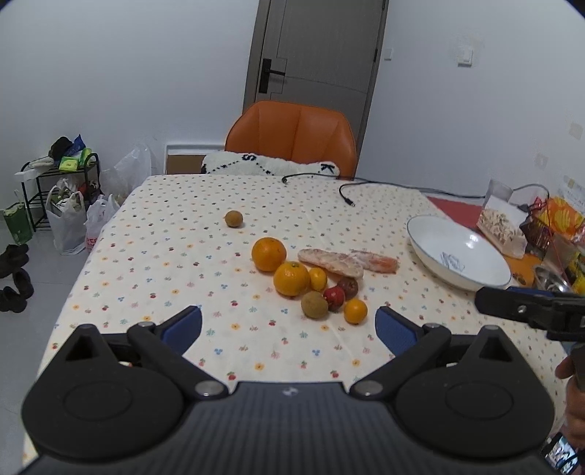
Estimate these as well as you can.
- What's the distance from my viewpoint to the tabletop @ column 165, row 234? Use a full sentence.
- From the viewpoint of this photo, the tabletop @ column 165, row 234 is 36.3 cm away.
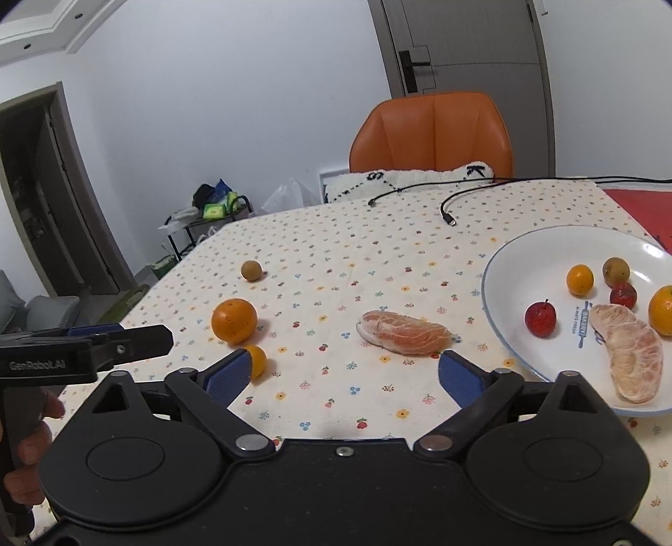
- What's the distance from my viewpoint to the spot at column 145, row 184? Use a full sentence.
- From the viewpoint of this photo, the spot at column 145, row 184 is 202.1 cm away.
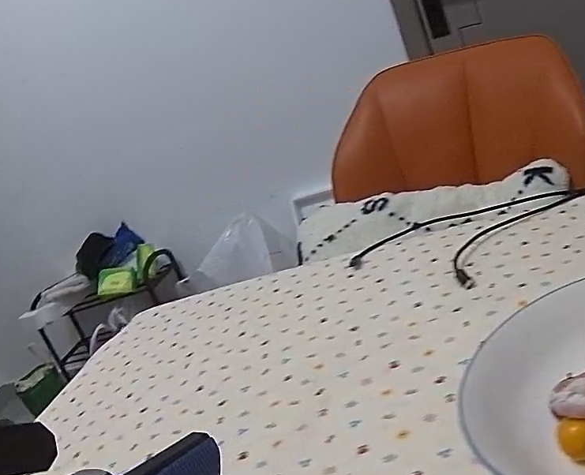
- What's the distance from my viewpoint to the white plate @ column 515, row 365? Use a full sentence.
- From the viewpoint of this photo, the white plate @ column 515, row 365 is 30.9 cm away.
